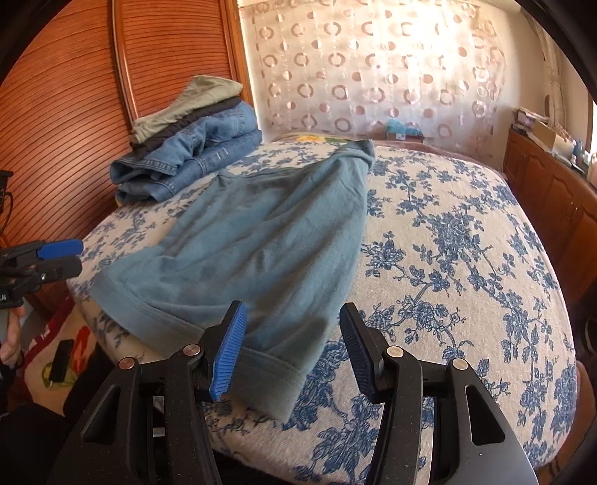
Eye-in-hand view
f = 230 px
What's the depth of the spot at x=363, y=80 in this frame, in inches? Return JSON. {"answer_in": 59.1}
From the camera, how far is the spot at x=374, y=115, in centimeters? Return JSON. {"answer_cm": 168.2}
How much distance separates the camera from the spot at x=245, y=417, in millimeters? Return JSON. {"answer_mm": 103}
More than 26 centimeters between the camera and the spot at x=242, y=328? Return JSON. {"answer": false}
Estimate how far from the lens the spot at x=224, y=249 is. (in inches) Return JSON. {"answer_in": 7.8}
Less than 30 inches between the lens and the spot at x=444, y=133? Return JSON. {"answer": false}
